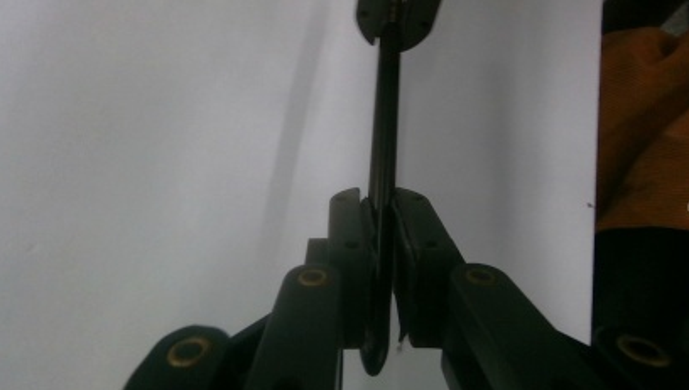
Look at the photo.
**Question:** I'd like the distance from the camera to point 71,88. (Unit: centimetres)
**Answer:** 15.4

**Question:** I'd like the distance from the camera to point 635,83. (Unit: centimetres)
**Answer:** 23.1

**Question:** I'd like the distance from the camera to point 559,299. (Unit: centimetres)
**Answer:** 15.2

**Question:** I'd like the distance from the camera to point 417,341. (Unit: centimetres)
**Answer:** 8.0

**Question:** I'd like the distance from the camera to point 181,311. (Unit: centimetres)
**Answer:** 13.5

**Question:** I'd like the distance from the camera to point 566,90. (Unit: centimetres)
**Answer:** 18.0

